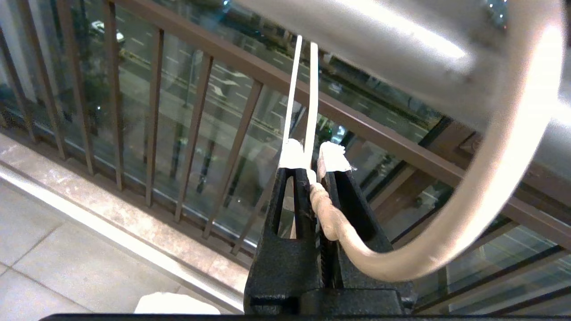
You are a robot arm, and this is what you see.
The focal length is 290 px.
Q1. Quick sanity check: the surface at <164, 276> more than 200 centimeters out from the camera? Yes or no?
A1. No

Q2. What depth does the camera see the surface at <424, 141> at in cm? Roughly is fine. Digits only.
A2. 60

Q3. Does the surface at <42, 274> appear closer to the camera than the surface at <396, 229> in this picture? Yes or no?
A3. No

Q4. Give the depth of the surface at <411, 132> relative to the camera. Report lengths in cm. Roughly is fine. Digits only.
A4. 62

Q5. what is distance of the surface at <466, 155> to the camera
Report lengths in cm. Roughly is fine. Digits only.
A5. 58

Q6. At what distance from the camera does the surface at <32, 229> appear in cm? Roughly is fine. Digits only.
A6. 123

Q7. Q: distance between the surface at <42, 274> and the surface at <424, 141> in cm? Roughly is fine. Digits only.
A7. 147

